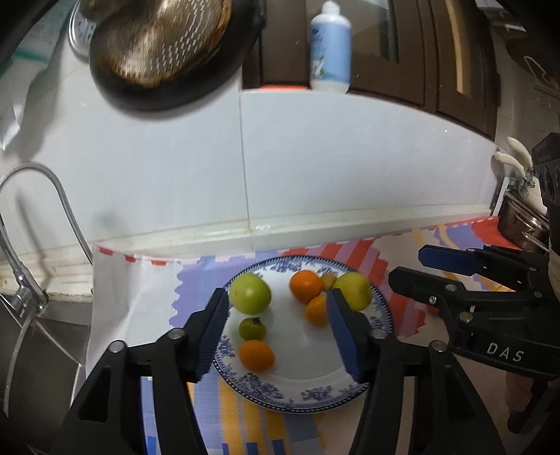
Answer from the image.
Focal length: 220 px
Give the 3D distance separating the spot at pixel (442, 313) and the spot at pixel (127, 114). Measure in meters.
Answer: 0.359 meters
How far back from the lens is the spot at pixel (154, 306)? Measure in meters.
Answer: 0.253 meters
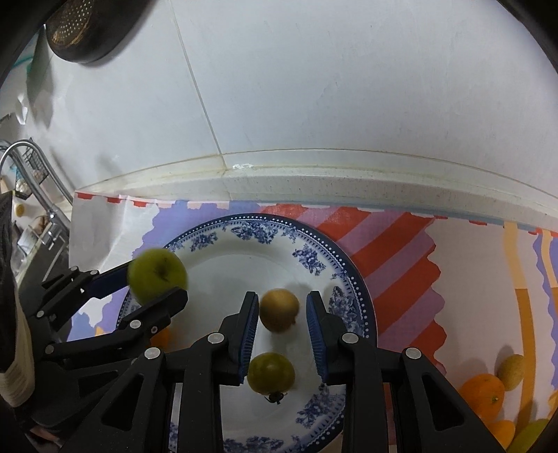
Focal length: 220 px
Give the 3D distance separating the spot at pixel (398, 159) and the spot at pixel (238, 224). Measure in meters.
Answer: 0.158 meters
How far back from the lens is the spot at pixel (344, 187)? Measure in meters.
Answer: 0.182 meters
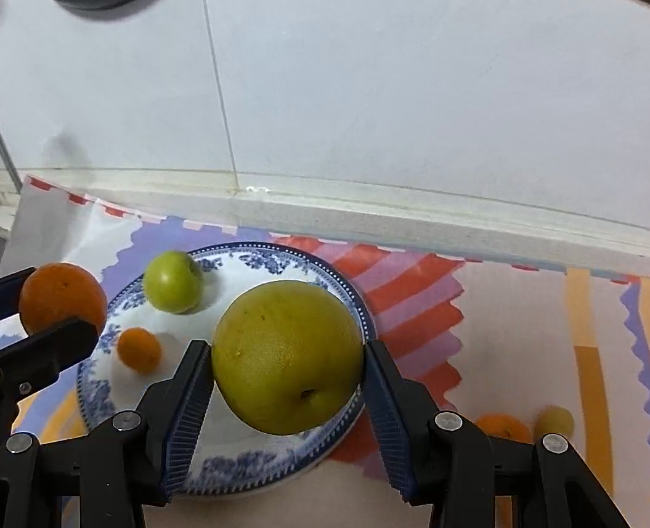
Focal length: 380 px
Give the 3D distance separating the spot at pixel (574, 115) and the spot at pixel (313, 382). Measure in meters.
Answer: 0.262 meters
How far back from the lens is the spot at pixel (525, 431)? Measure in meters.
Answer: 0.176 meters
